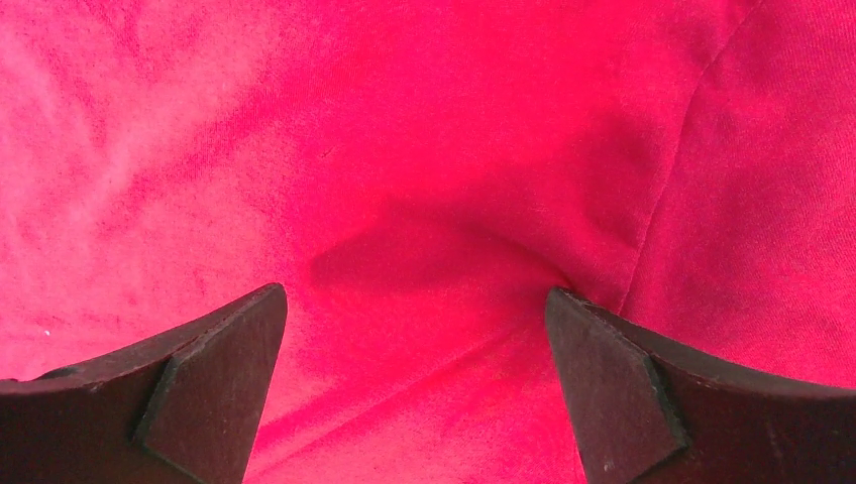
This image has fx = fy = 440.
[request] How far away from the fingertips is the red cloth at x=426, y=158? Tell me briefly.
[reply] Estimated at 4.6 cm.
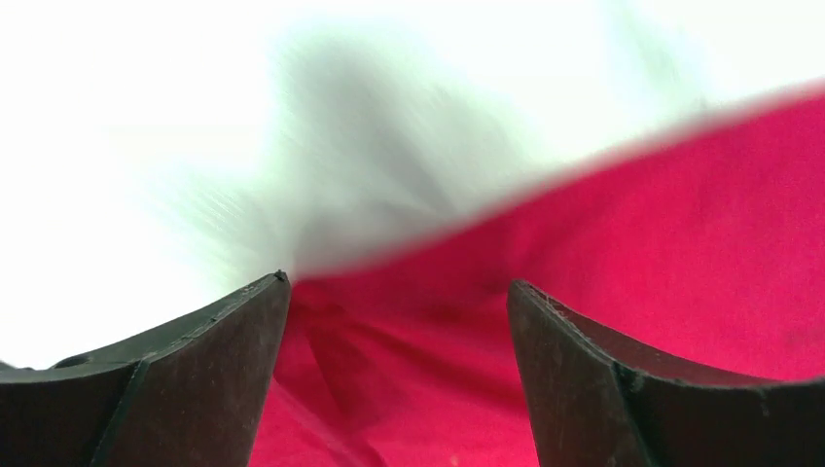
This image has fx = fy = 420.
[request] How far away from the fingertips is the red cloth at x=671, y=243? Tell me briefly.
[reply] Estimated at 10.9 cm.
